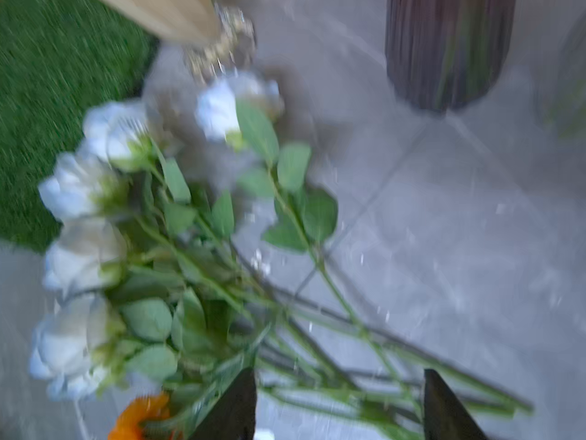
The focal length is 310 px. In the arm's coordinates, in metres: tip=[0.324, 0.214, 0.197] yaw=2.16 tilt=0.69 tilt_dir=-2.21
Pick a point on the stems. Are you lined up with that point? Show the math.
Stems: at (380, 352)
Spot straight below the gripper: (392, 310)
Gap right in the picture: about -0.011 m
Gap up in the picture: about -0.034 m
Picture right, in the arm's axes = (cos(yaw), sin(yaw)) = (cos(2.16), sin(2.16)) = (-0.556, 0.831)
Picture up, in the arm's axes = (-sin(yaw), cos(yaw)) = (-0.831, -0.556)
Move = gap right * picture right + gap up * picture up = -0.011 * (-0.556, 0.831) + (-0.034) * (-0.831, -0.556) = (0.034, 0.010) m
Goal = tip + move = (0.324, 0.214) + (0.034, 0.010) = (0.358, 0.224) m
Distance to move = sqrt(0.034^2 + 0.010^2) = 0.035 m
Lined up (within 0.02 m)? 0.035 >= 0.02, so no
